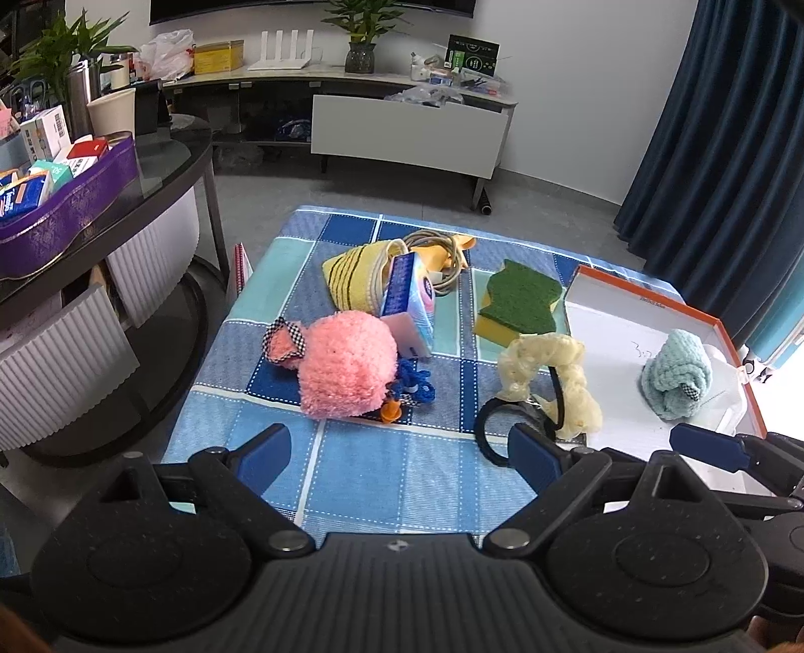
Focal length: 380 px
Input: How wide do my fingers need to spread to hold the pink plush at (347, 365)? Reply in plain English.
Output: The estimated width of the pink plush at (347, 365) is 7.0 cm.
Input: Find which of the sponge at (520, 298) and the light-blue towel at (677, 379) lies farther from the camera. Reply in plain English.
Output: Of the sponge at (520, 298) and the light-blue towel at (677, 379), the camera is farther from the sponge.
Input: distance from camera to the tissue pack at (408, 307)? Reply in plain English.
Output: The distance between the lens and the tissue pack at (408, 307) is 26.7 cm.
